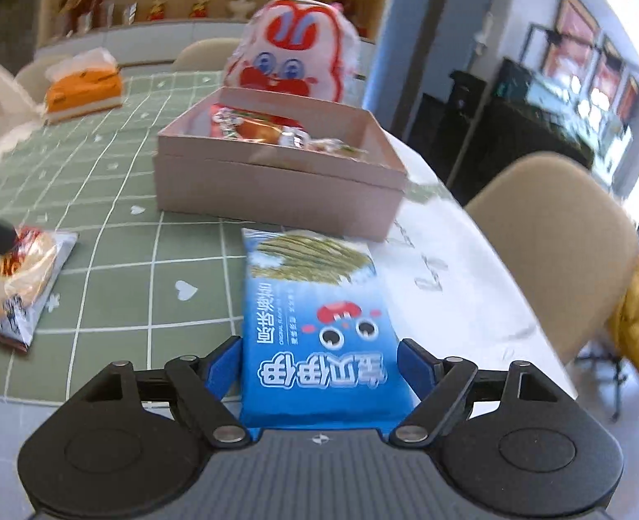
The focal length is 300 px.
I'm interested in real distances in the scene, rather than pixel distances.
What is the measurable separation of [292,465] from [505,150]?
90.01 inches

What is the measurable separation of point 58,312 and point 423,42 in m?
3.392

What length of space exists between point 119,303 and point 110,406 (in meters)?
0.126

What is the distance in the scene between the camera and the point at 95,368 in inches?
5.01

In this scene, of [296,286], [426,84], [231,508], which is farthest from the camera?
[426,84]

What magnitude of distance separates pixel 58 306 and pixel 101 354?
0.052m

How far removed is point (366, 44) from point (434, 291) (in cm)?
144.6

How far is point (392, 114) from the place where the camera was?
9.730 ft

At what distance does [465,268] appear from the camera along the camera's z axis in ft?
0.846

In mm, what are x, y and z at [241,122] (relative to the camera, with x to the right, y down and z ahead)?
(-76, -135, 276)

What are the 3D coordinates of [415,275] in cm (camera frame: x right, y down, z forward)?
(7.6, 1.2, 23.7)

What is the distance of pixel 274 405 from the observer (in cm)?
10.9

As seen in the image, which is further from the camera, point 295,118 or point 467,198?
point 467,198

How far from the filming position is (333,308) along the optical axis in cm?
15.0

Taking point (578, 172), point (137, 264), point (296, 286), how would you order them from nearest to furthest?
point (296, 286)
point (137, 264)
point (578, 172)

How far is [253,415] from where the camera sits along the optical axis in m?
0.104

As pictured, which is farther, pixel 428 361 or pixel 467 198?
pixel 467 198

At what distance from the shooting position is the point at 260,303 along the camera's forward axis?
0.144m

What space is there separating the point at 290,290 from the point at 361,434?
0.335 ft

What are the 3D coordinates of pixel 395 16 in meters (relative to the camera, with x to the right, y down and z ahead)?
(0.736, -2.405, 2.277)

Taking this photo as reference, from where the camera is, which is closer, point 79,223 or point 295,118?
point 79,223

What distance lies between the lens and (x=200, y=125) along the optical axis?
290 mm

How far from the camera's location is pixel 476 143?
1.997 meters
